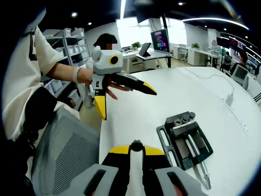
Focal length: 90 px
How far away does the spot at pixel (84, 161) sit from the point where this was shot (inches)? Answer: around 7.0 inches
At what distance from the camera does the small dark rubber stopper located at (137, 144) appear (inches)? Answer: around 4.6 inches
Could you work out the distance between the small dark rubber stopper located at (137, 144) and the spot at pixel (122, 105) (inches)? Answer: around 10.3 inches
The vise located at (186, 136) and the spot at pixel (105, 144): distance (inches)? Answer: around 9.1 inches
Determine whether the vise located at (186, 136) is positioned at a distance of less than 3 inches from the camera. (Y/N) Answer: N
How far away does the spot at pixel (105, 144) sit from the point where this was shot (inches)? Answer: around 9.2 inches
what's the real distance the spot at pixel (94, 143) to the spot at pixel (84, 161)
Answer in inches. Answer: around 2.9 inches
